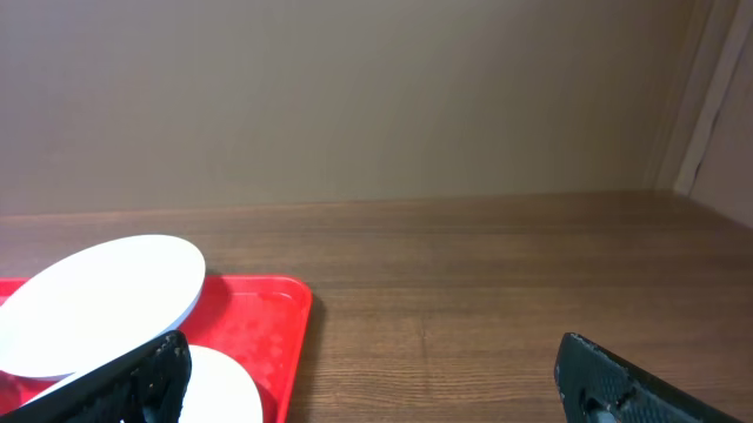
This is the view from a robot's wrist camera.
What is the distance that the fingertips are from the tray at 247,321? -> about 309 millimetres
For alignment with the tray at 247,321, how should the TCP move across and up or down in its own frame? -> left by 123 millimetres, down by 181 millimetres
